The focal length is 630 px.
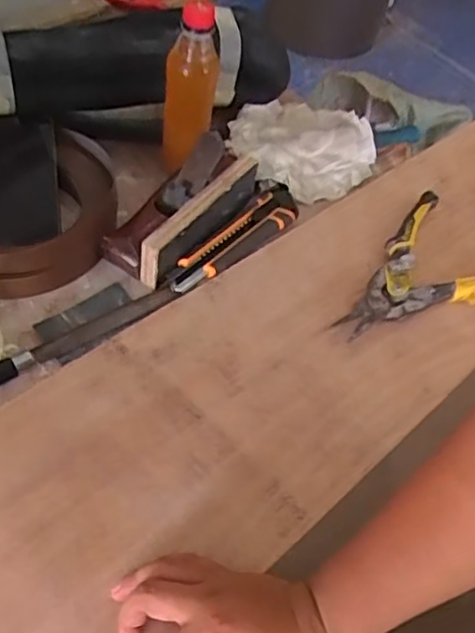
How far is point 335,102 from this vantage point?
1.19 metres

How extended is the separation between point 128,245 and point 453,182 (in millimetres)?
403

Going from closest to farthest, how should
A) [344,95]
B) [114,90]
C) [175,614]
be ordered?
[175,614] < [114,90] < [344,95]

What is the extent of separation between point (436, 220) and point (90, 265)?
392mm

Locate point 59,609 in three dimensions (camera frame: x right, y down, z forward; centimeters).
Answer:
(-13.0, 21.4, 43.0)

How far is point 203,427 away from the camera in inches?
21.34

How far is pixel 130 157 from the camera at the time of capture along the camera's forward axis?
0.76 meters

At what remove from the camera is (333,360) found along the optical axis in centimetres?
61.0

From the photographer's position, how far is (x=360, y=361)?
615 mm

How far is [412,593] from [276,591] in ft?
0.29

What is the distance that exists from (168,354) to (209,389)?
0.05 metres

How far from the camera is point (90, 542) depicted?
0.47 metres

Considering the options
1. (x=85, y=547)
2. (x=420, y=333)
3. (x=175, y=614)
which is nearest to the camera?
(x=175, y=614)

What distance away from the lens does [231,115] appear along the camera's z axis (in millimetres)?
798

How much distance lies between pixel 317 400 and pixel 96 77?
0.42m

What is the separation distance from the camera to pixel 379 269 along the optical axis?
66.8 cm

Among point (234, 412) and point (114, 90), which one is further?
point (114, 90)

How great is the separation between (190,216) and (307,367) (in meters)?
0.19

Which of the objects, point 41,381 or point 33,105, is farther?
point 33,105

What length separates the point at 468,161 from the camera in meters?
0.83

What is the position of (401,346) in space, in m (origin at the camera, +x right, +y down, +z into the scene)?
(0.160, 0.031, 0.636)

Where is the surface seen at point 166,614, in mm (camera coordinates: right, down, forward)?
(-47, 200, 401)

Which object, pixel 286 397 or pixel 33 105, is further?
pixel 33 105
